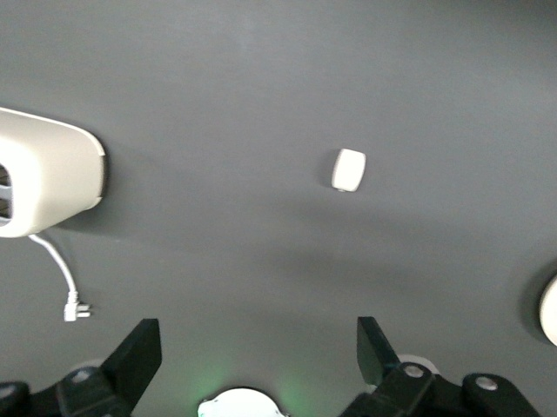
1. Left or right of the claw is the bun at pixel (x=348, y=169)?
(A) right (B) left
(A) right
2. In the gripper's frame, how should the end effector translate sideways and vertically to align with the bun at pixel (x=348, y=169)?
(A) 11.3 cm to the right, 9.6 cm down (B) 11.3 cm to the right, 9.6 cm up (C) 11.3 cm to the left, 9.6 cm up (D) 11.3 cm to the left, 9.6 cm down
(B) 11.3 cm to the right, 9.6 cm up
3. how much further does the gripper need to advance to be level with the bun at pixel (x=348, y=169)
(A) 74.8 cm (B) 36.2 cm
(B) 36.2 cm
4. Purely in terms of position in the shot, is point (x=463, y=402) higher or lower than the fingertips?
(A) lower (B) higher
(A) lower
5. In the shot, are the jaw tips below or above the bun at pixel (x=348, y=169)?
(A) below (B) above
(A) below
